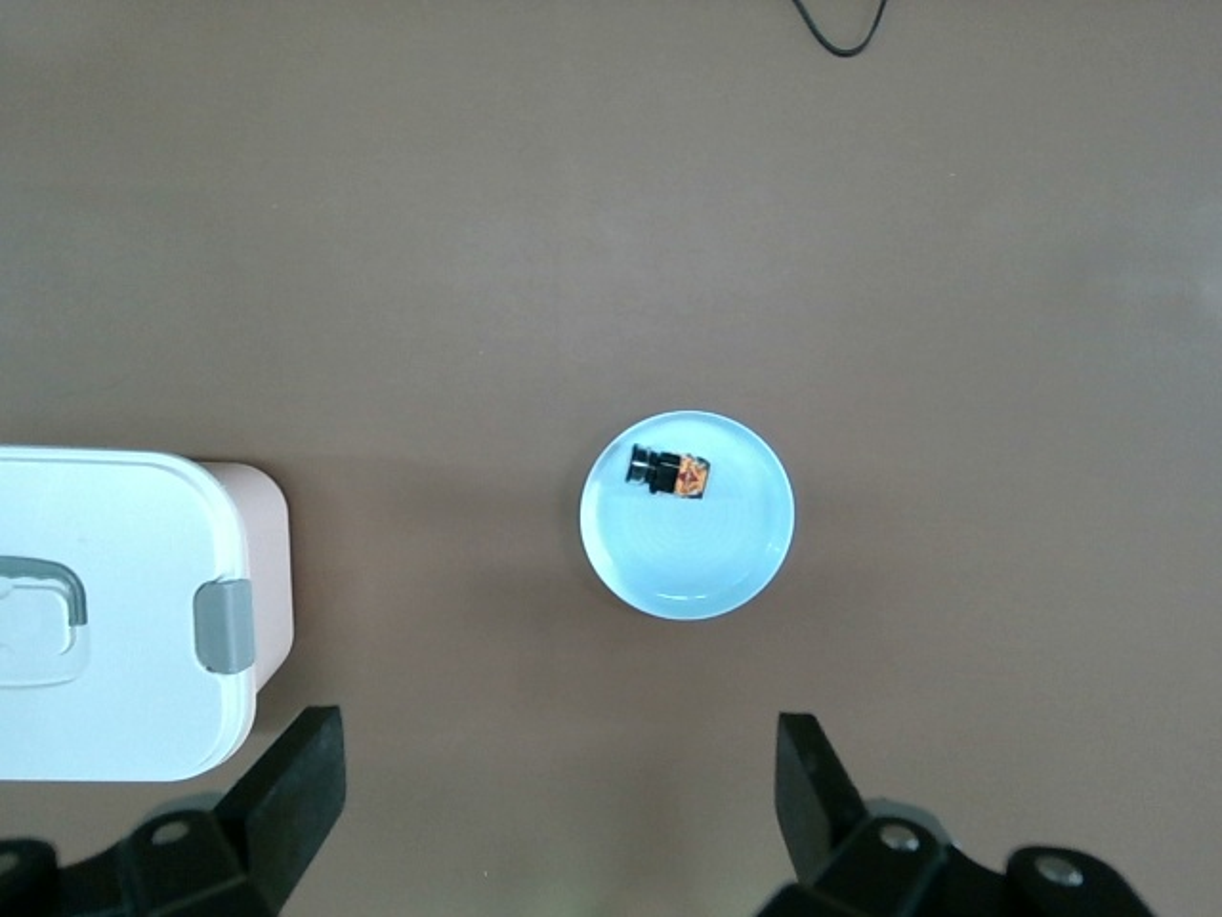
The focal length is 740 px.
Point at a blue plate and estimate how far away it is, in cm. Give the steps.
Location: (697, 554)
Edge pixels: (581, 515), (793, 515)
Span in the image = 793 − 581 = 212 px
Physical span ≈ 18.5 cm
Depth = focal length × physical span ÷ span in the image = 740 × 18.5 ÷ 212 = 64.6 cm
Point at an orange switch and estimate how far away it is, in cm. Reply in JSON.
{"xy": [673, 472], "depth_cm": 63.1}
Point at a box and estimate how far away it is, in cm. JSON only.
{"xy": [115, 612], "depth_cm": 50.7}
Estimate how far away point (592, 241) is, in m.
0.63
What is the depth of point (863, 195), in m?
0.62
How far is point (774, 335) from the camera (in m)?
0.64
